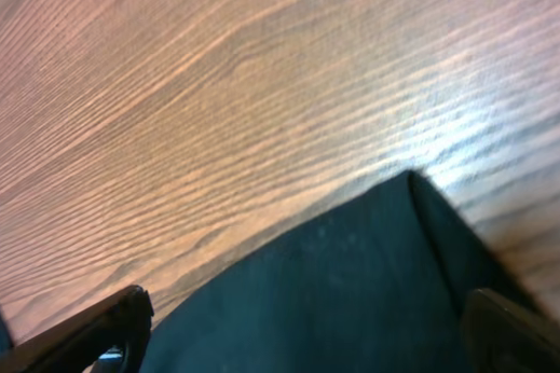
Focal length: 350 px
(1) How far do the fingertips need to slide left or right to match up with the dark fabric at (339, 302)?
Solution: 1.5 centimeters right, roughly.
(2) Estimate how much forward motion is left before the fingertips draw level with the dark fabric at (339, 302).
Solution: 4.8 centimeters in the pointing direction.
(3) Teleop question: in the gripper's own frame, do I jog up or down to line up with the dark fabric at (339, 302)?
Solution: Shift down.
